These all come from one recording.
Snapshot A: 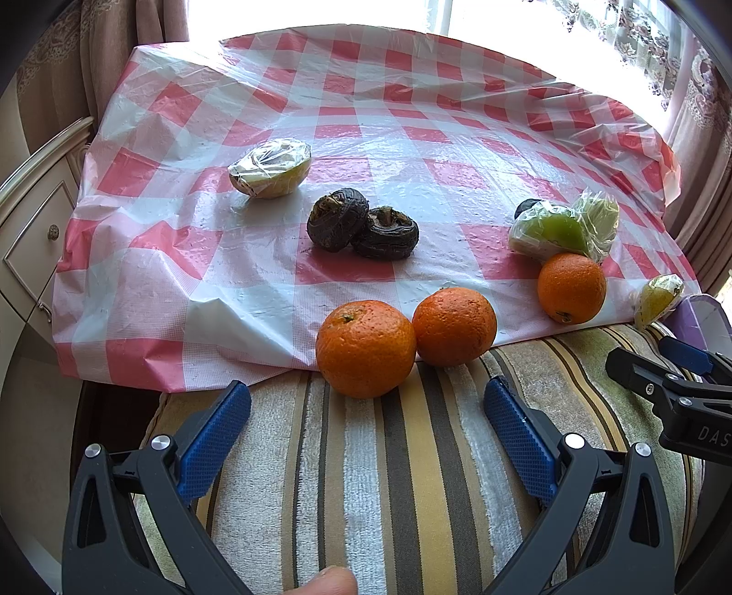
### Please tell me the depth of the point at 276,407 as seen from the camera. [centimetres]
The camera is 11.3 centimeters from the point at 276,407.

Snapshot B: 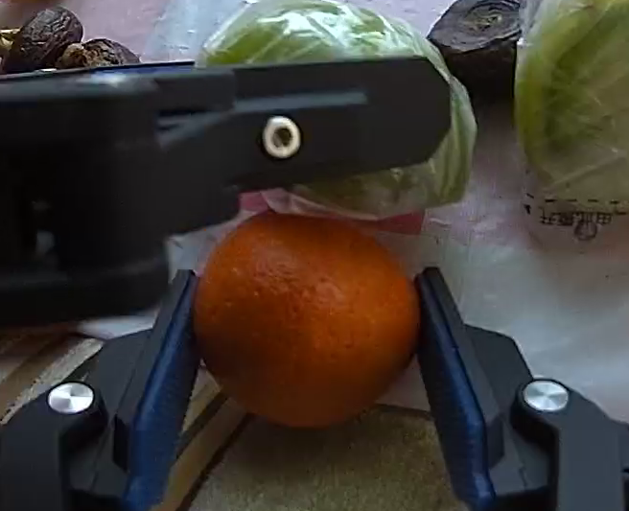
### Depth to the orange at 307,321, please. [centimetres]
9.9 centimeters or so.

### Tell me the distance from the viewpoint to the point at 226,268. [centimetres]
I'd estimate 10.6 centimeters.

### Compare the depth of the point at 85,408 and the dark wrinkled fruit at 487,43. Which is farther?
Probably the dark wrinkled fruit at 487,43.

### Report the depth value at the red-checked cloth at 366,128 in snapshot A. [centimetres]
31.7 centimeters.

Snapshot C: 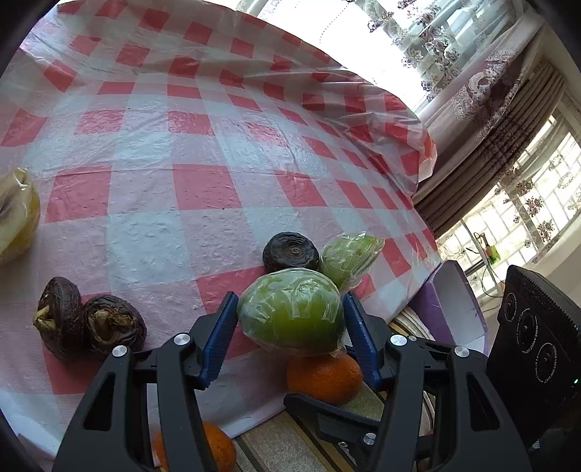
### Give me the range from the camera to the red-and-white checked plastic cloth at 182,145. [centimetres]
Estimated at 19.5 centimeters.

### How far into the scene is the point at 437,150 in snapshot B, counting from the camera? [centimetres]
10.7 centimeters.

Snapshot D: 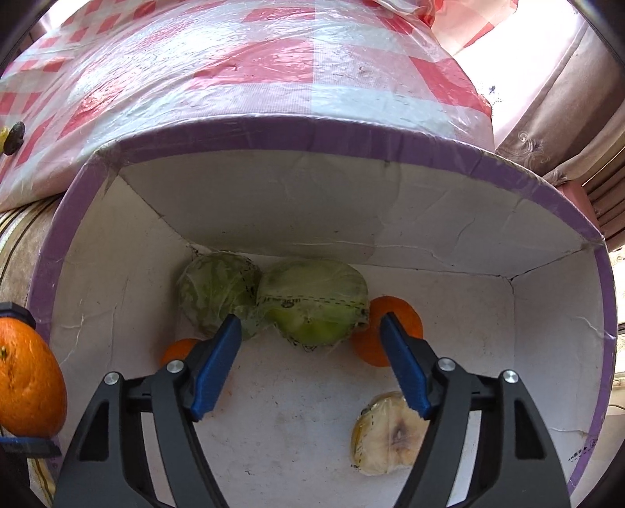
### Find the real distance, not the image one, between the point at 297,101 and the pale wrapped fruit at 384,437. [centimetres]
Looks like 17.4 centimeters.

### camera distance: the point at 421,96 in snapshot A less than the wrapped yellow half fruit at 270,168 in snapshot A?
no

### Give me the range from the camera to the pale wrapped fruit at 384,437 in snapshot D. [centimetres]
Somewhere near 10.9 centimeters.

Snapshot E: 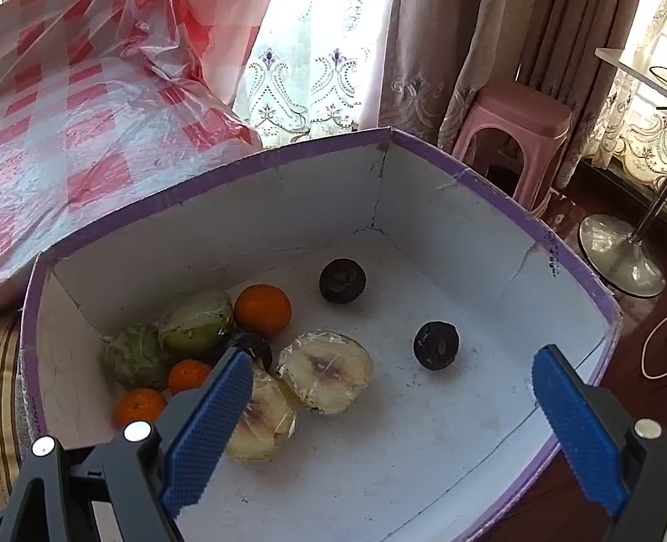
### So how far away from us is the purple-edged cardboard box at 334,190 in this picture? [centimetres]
It's 32.9 centimeters away.

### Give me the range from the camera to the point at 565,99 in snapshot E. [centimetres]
About 110.6 centimeters from the camera.

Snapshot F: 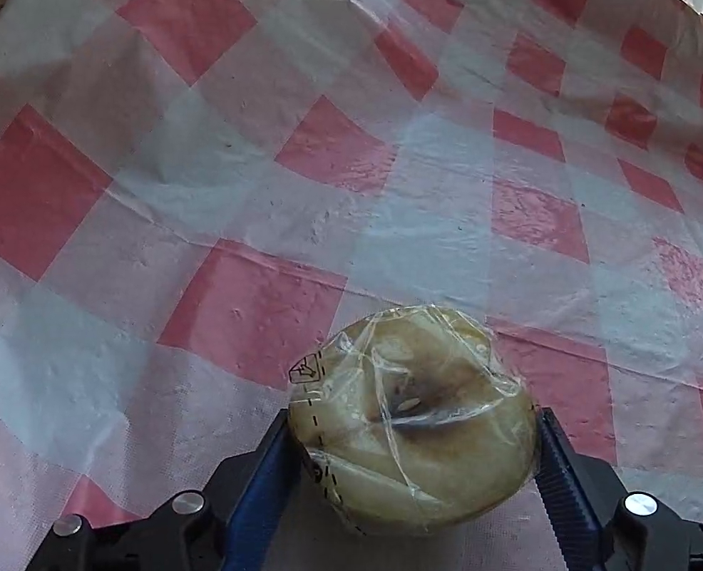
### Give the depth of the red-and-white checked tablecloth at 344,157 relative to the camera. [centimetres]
The red-and-white checked tablecloth at 344,157 sits about 23.1 centimeters away.

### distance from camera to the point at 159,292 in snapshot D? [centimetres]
12.9 centimeters.

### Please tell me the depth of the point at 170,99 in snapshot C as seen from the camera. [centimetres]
I'd say 23.4 centimeters.

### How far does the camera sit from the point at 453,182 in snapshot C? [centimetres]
It's 132.6 centimeters away.

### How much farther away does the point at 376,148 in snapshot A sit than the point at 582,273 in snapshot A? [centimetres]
Looks like 15.3 centimeters.

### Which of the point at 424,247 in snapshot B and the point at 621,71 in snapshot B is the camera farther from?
Farther: the point at 424,247 in snapshot B

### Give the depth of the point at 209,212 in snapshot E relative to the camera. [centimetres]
Maybe 27.6 centimeters.

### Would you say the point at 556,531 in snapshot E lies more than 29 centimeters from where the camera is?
yes

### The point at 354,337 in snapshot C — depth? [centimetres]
About 9.3 centimeters.

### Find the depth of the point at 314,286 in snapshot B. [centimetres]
I'd estimate 10.0 centimeters.

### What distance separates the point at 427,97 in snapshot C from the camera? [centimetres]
Depth: 86.9 centimeters.

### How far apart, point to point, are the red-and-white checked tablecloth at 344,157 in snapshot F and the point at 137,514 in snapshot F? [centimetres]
19.3 centimeters or so.

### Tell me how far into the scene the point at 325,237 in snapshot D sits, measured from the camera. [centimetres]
Roughly 13.9 centimeters.

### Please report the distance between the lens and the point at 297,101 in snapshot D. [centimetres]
About 7.4 centimeters.

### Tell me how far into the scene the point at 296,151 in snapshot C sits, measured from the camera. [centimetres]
It's about 31.4 centimeters away.

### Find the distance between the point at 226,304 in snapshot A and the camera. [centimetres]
Approximately 12.2 centimeters.

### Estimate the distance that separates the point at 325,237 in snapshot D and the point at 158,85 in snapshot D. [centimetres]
12.8 centimeters or so.

